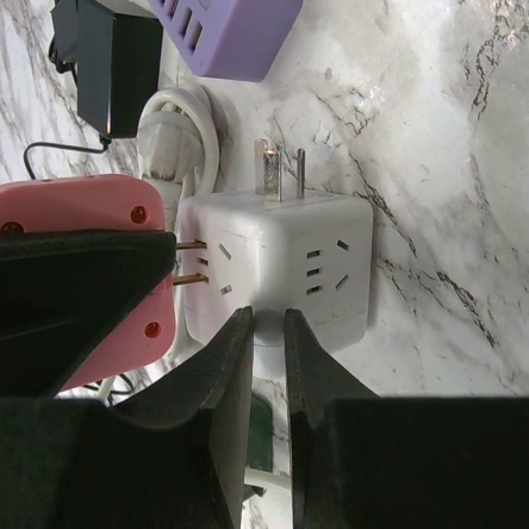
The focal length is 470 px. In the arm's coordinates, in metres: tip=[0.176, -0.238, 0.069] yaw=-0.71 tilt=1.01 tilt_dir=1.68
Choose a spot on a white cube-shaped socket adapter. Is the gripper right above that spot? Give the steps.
White cube-shaped socket adapter: at (287, 267)
Going straight down, the gripper lands at: (327, 302)
Gap right in the image ≈ 0.003 m
Gap up in the image ≈ 0.017 m
Image right, in the arm's axes = (cos(yaw), sin(yaw)) = (cos(-0.71), sin(-0.71)) = (0.758, -0.652)
Image up, in the arm's axes = (-sin(yaw), cos(yaw)) = (0.652, 0.758)
Move = gap right × image right + gap up × image up = 0.003 × (0.758, -0.652) + 0.017 × (0.652, 0.758) = (0.013, 0.011) m
Target = tip + move = (0.176, -0.238) + (0.013, 0.011) = (0.189, -0.227) m
Distance to move = √(0.013² + 0.011²) = 0.017 m
Lined up (within 0.02 m)? 0.017 < 0.02, so yes
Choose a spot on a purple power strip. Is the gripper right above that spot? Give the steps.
Purple power strip: at (228, 12)
Going straight down, the gripper lands at: (327, 302)
Gap right in the image ≈ -0.050 m
Gap up in the image ≈ 0.102 m
Image right, in the arm's axes = (cos(yaw), sin(yaw)) = (cos(-0.71), sin(-0.71)) = (0.758, -0.652)
Image up, in the arm's axes = (-sin(yaw), cos(yaw)) = (0.652, 0.758)
Move = gap right × image right + gap up × image up = -0.050 × (0.758, -0.652) + 0.102 × (0.652, 0.758) = (0.029, 0.110) m
Target = tip + move = (0.176, -0.238) + (0.029, 0.110) = (0.205, -0.128) m
Distance to move = √(0.029² + 0.110²) = 0.114 m
Lined up (within 0.02 m)? 0.114 ≥ 0.02, so no
